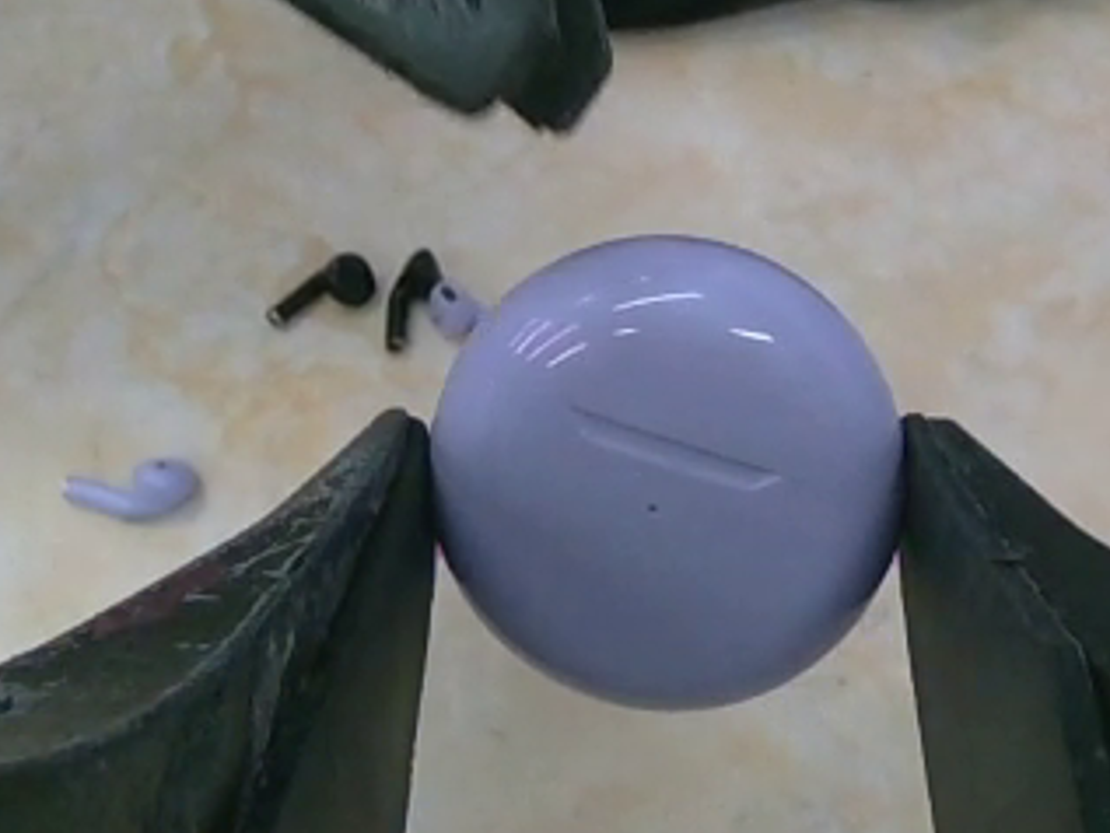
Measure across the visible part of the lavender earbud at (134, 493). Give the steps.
Actual span ≈ 3.2 cm
Edges: (74, 507), (197, 479)
Apparent span = √((197 − 74)² + (507 − 479)²) = 126 px
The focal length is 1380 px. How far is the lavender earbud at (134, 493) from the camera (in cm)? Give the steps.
Distance = focal length × actual span / apparent span = 1380 × 3.2 / 126 = 35.0 cm
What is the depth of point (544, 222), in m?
0.443
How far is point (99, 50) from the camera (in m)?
0.466
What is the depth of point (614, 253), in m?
0.136
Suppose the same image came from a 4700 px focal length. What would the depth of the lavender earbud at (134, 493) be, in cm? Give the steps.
Distance = focal length × actual span / apparent span = 4700 × 3.2 / 126 = 119.4 cm
